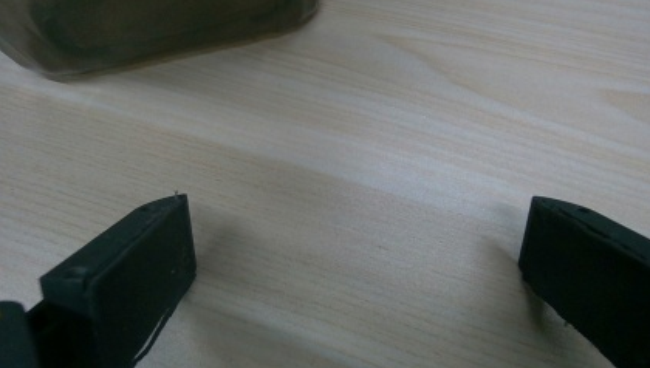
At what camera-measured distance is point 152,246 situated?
66 millimetres

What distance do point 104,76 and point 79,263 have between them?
10.6 cm

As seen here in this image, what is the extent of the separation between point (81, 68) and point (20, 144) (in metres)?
0.04

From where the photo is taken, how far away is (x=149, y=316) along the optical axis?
0.215ft

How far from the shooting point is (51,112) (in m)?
0.12

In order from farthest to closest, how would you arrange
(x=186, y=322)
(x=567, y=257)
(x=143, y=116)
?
(x=143, y=116), (x=186, y=322), (x=567, y=257)

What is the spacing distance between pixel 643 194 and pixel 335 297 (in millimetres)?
104

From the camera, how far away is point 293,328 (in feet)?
0.30

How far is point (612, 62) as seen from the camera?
133 millimetres

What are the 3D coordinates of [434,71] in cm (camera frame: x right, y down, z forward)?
(4.3, -4.4, 13.1)

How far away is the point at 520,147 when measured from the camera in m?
0.12

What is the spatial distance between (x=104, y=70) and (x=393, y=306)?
0.456ft

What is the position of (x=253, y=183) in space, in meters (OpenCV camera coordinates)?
(-0.023, 0.000, 0.110)

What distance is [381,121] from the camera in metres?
0.12

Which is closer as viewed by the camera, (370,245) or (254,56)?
(370,245)

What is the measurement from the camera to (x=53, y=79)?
131 mm

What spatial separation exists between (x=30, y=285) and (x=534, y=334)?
0.14m

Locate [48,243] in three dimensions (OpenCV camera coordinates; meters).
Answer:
(-0.084, 0.018, 0.101)

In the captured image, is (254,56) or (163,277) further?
(254,56)

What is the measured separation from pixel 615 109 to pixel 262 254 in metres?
0.14

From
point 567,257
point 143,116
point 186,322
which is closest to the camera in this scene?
point 567,257

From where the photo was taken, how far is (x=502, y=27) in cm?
14.3

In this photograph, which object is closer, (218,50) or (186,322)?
(186,322)
